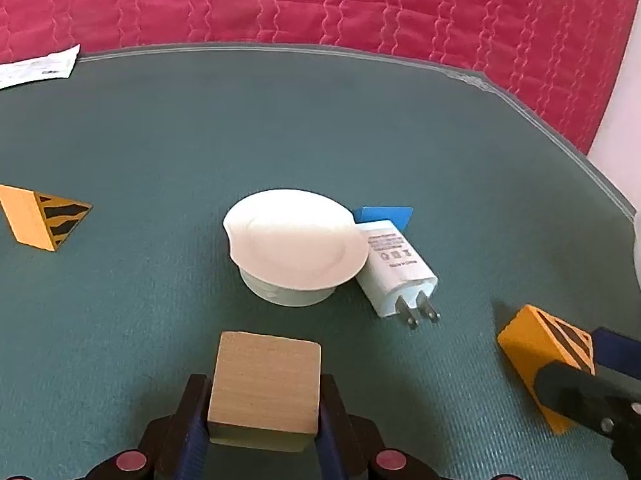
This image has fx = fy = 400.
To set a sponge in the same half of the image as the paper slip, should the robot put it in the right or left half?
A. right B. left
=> B
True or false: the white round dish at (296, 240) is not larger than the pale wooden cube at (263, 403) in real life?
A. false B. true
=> A
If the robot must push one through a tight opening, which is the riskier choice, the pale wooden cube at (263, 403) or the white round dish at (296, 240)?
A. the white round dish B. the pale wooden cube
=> A
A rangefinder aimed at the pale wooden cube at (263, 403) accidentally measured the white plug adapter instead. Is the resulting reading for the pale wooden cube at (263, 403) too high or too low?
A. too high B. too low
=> A
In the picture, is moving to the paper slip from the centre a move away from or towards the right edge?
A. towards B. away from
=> B
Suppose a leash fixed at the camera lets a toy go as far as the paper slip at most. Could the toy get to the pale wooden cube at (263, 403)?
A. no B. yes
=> B
